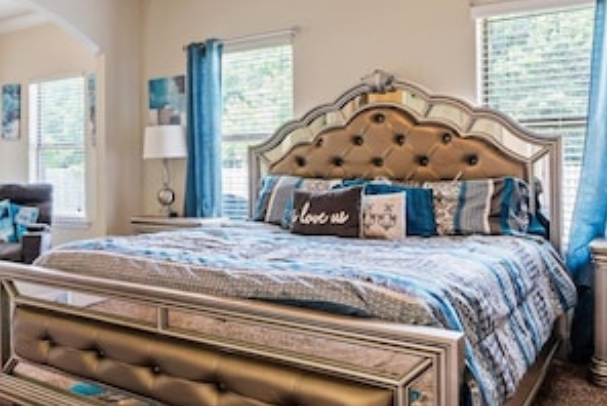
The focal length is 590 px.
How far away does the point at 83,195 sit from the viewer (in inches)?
234

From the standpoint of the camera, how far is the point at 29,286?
247 centimetres

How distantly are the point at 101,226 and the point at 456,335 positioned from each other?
3.89 meters

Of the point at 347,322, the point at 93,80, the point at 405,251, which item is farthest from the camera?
the point at 93,80

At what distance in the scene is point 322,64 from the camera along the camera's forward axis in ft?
14.2

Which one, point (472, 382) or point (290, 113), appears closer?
point (472, 382)

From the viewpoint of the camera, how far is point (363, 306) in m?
1.81

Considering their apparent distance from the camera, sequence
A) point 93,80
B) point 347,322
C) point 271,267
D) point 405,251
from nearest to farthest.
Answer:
point 347,322
point 271,267
point 405,251
point 93,80

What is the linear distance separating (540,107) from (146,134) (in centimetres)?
279

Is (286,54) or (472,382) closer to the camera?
(472,382)

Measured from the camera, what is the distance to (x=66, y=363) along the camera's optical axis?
229 cm

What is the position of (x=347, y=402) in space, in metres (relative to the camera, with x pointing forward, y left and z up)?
(1.73, -0.11, -0.55)

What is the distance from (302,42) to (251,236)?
1906mm

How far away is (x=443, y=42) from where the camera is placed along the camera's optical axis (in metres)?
3.95

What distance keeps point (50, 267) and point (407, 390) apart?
62.5 inches

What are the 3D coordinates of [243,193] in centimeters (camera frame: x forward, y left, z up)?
(473, 51, 8)

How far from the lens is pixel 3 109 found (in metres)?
6.34

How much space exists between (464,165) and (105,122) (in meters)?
2.87

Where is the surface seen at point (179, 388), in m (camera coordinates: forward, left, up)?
(2.02, 0.44, -0.63)

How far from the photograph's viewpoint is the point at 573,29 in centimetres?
369

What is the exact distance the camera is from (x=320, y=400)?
1765 millimetres

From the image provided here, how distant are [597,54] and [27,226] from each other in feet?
14.6

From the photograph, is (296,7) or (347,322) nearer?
(347,322)
